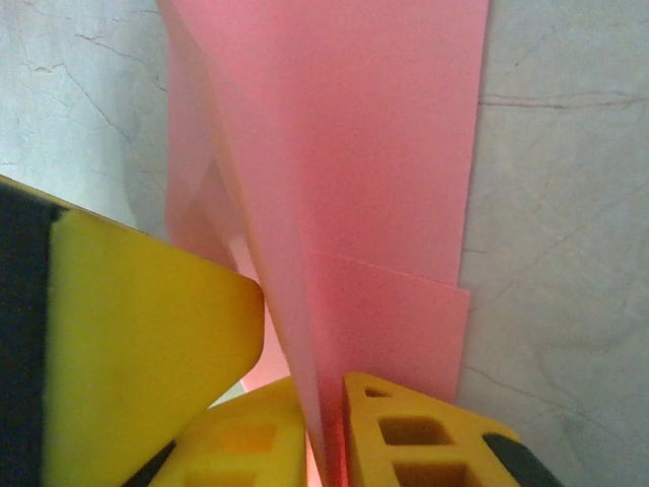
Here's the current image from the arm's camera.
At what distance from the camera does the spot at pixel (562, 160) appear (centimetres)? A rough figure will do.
Looks like 7 centimetres.
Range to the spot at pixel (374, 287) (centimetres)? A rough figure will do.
About 9 centimetres from the camera.
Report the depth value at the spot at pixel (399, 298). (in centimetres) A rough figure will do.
Its depth is about 8 centimetres.
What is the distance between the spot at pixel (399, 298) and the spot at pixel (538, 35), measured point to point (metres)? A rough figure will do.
Around 0.05 metres, point to point.
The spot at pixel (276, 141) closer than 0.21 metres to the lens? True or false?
True.
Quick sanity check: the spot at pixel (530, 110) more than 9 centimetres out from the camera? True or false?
False.
